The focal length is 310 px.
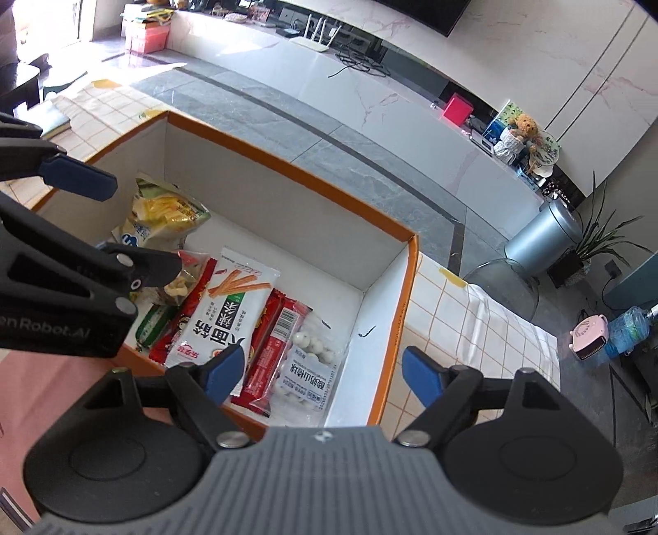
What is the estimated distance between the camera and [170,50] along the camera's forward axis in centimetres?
140.6

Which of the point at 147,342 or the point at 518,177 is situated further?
the point at 518,177

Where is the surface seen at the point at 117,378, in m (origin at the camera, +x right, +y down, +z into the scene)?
(-0.061, 0.030, 0.071)

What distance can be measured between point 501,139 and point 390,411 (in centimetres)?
153.6

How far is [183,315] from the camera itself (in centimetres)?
23.8

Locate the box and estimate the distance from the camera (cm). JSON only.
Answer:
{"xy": [288, 165], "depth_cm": 26.1}

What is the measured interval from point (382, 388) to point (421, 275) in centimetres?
25.8

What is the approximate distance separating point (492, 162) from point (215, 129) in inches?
55.65

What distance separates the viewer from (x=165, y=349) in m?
0.22

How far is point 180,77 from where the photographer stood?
1241 mm

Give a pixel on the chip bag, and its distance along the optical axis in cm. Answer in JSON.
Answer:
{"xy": [165, 214], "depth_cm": 23.6}

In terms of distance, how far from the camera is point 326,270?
34.7 cm

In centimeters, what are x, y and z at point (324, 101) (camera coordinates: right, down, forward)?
(-1.0, -90.0, 138.5)

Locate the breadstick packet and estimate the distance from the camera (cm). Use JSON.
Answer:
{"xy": [228, 313], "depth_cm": 24.5}

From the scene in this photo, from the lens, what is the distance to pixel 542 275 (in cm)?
144.6

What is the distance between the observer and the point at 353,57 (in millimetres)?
1337

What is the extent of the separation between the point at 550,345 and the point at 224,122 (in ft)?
4.40

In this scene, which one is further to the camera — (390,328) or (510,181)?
(510,181)

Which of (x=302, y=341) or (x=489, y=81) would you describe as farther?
(x=489, y=81)

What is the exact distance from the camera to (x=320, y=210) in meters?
0.29

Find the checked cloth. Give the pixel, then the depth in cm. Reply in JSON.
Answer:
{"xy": [444, 313], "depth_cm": 39.4}
